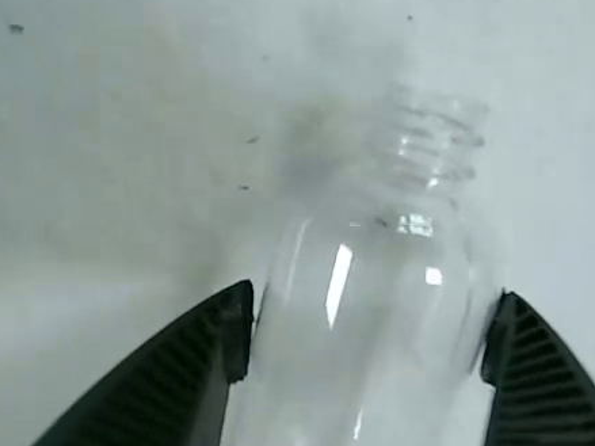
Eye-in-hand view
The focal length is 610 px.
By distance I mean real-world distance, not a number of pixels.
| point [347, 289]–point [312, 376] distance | 2.3cm |
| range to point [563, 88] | 13.5cm |
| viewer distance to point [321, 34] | 12.3cm |
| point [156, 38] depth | 11.8cm |
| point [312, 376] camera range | 14.2cm |
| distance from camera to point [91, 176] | 12.2cm |
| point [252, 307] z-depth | 13.0cm |
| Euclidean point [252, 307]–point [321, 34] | 5.8cm |
